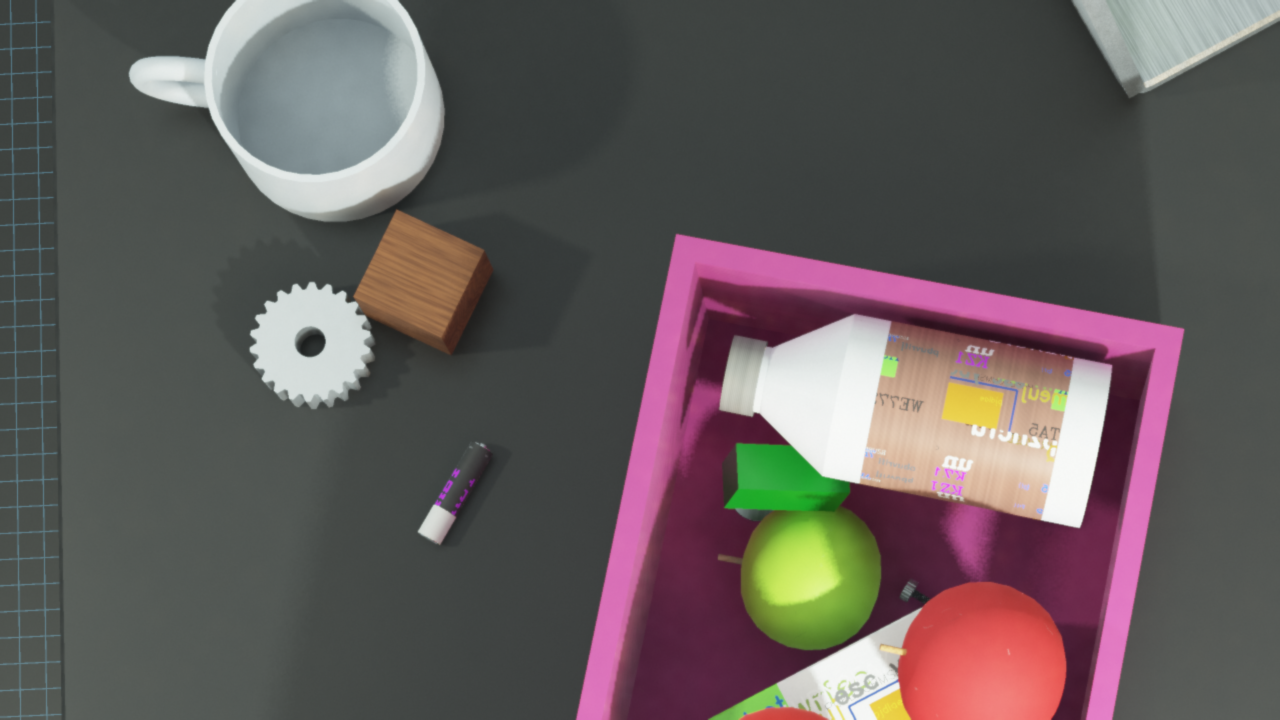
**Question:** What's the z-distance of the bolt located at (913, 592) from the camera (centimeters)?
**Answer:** 181

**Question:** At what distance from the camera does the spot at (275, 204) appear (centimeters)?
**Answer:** 186

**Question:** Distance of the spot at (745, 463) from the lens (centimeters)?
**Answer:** 175

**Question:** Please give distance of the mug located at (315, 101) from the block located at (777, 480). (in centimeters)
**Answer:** 27

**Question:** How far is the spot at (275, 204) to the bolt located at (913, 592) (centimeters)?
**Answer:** 31

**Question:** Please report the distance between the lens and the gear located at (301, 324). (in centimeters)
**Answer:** 184

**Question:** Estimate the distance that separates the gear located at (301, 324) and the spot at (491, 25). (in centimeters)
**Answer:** 15

